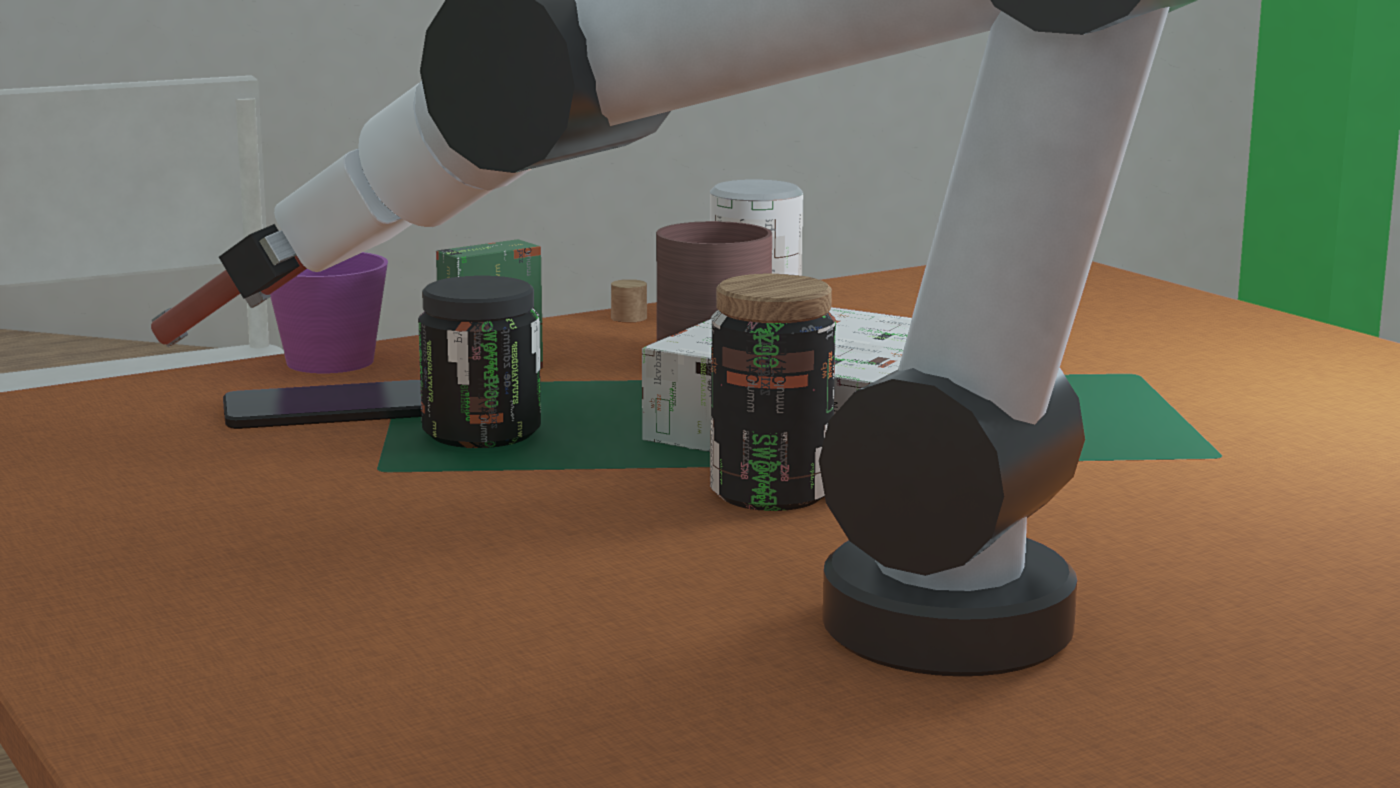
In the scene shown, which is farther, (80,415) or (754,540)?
(80,415)

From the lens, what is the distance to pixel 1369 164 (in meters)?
2.512

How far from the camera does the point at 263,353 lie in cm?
291.7

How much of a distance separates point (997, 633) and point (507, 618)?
0.251 metres

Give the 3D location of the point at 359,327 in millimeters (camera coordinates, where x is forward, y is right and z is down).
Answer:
(1484, -249, -49)

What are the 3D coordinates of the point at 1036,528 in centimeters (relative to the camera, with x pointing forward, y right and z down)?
(117.1, 19.4, 7.8)

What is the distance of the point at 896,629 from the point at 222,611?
34.8 centimetres

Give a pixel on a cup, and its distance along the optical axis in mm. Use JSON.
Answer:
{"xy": [332, 315], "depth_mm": 1468}

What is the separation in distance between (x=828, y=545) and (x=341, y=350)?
1.612ft

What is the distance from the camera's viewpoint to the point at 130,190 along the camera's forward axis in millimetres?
2813

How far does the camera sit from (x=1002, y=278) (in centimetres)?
92.8

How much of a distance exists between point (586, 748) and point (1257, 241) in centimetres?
192.6

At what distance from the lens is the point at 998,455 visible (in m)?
0.931

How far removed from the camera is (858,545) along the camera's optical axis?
38.61 inches

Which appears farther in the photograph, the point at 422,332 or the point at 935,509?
the point at 422,332

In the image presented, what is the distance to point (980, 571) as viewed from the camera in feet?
3.218

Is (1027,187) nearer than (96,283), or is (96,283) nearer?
(1027,187)

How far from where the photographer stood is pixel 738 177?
427.1cm
